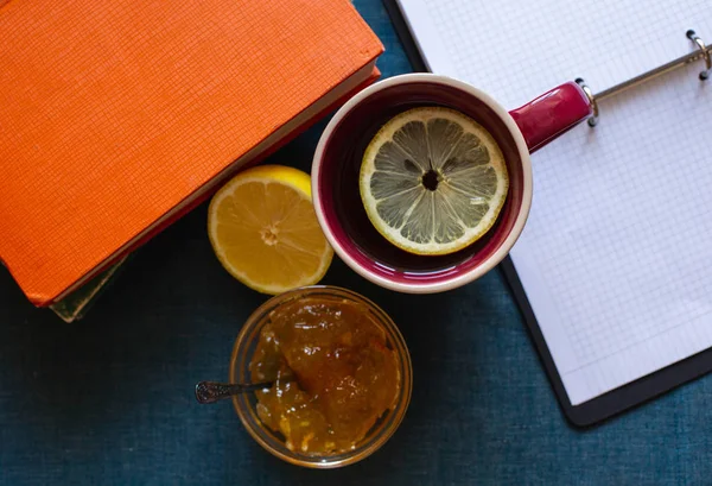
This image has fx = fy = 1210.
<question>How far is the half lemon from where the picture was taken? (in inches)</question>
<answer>Looks like 21.8 inches.</answer>
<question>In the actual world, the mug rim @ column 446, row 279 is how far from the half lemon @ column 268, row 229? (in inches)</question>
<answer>Around 4.2 inches.</answer>
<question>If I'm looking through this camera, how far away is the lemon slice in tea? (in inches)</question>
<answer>Estimated at 19.8 inches.</answer>
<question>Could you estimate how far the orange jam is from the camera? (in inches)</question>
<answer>21.4 inches or so.</answer>
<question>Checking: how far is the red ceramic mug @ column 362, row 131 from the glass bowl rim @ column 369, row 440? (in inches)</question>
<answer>It comes to 5.8 inches.</answer>
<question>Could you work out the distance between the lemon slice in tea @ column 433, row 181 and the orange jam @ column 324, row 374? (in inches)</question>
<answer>Close to 4.1 inches.</answer>
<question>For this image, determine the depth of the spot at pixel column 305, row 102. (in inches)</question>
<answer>Estimated at 20.1 inches.</answer>
